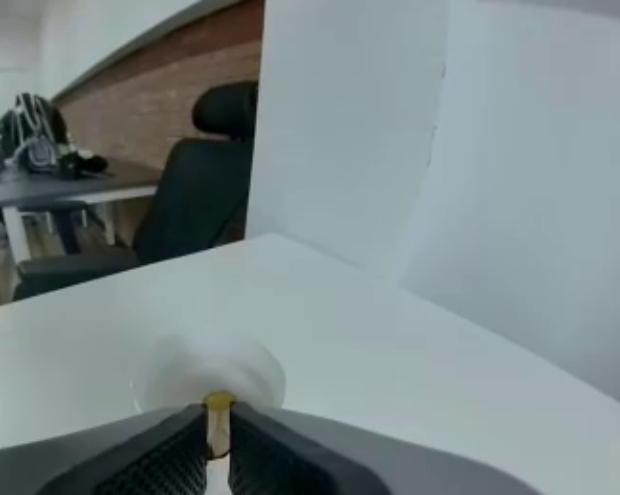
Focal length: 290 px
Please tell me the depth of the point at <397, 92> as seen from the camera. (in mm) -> 445 mm
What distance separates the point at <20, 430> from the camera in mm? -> 127 mm
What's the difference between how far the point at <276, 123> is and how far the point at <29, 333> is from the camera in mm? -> 383 mm
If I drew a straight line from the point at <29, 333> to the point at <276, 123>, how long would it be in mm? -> 578 mm
